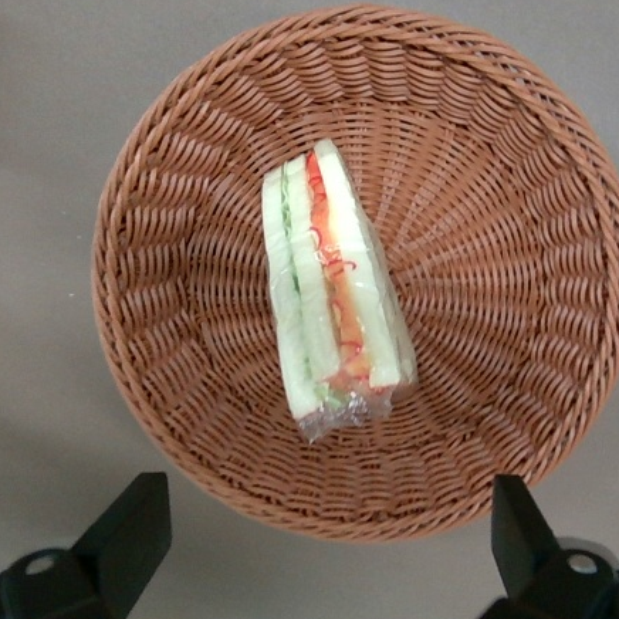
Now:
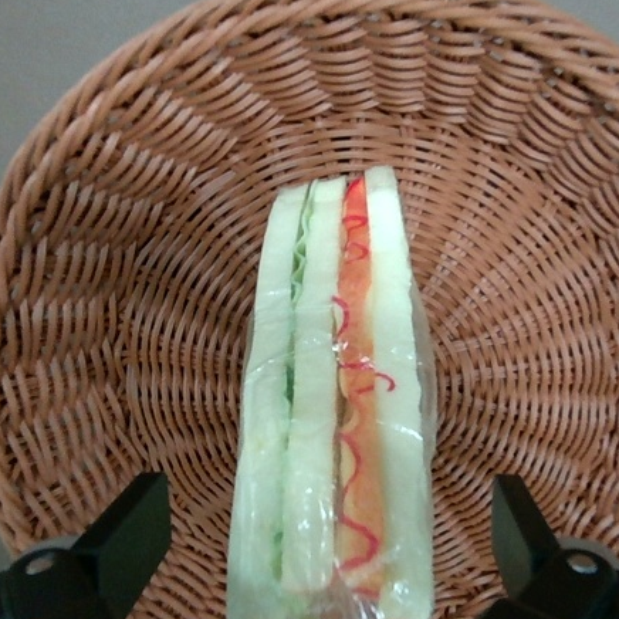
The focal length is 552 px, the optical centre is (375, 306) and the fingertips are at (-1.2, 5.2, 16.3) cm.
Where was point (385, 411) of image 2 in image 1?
[352, 279]
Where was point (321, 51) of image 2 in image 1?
[263, 79]
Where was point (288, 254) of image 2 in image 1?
[278, 212]
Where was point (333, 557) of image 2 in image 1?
[338, 360]
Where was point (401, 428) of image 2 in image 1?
[361, 284]
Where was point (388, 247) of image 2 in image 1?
[336, 188]
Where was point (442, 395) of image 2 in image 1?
[411, 283]
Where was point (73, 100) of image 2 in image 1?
[124, 155]
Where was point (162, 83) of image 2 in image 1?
[173, 129]
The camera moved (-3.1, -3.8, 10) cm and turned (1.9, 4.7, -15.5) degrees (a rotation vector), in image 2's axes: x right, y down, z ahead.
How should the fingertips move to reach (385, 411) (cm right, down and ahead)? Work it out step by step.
Match in image 1: (352, 279)
Lens distortion: small
Without the rotation = (352, 279) rotated by (-1.9, -4.7, 15.5) degrees = (313, 286)
Shift in y = 286 - 411 = -125 px
Pixels from centre = 286 - 306 = -20 px
Depth = (focal length * move down - pixels from centre * move ahead) / shift = (552 * (-3.8) - (-20) * 10) / (-125) = (-2097.6 - (-200)) / (-125) = -1897.6 / (-125) = 15.2 cm
Right of the camera = (x - centre x) * depth / focal length = (385 - 375) * 15.2 / 552 = 0.3 cm
Down from the camera = (y - centre y) * depth / focal length = (411 - 306) * 15.2 / 552 = 2.9 cm
Offset = (right, down, depth) - fingertips = (0.3, 2.9, 15.2) - (-1.2, 5.2, 16.3) = (1.5, -2.3, -1.1) cm
Would the fingertips close on that exact spot? no
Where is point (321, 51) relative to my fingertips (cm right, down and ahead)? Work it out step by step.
Match in image 1: (263, 79)
Lens distortion: small
Without the rotation = (263, 79) rotated by (-1.9, -4.7, 15.5) degrees = (280, 69)
Shift in x = 280 - 321 = -41 px
Pixels from centre = 280 - 375 = -95 px
Depth = (focal length * move right - pixels from centre * move ahead) / shift = (552 * (-3.1) - (-95) * 10) / (-41) = (-1711.2 - (-950)) / (-41) = -761.2 / (-41) = 18.6 cm
Right of the camera = (x - centre x) * depth / focal length = (321 - 375) * 18.6 / 552 = -1.8 cm
Down from the camera = (y - centre y) * depth / focal length = (51 - 306) * 18.6 / 552 = -8.6 cm
Offset = (right, down, depth) - fingertips = (-1.8, -8.6, 18.6) - (-1.2, 5.2, 16.3) = (-0.6, -13.8, 2.3) cm
Would the fingertips close on that exact spot? no
